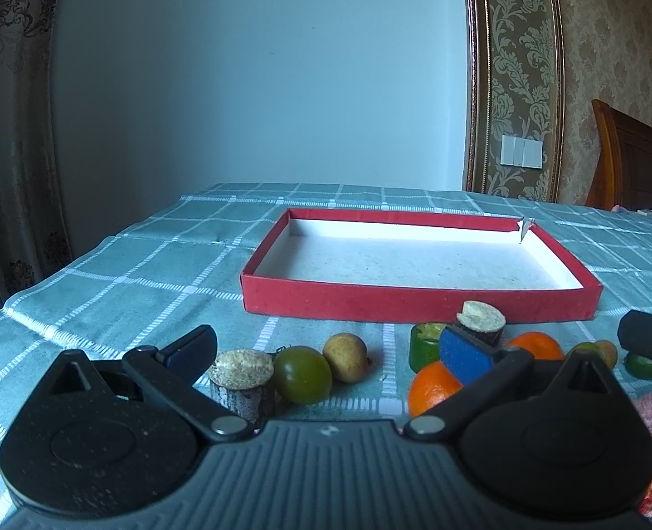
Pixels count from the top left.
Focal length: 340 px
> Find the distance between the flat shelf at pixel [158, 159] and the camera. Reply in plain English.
I don't see the flat shelf anywhere in the frame.
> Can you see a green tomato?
yep
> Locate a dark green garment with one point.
I can't tell, because I don't see any dark green garment.
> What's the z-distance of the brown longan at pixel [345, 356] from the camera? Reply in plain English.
Estimated at 0.191 m.
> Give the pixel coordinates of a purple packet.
No purple packet in view, so I can't say.
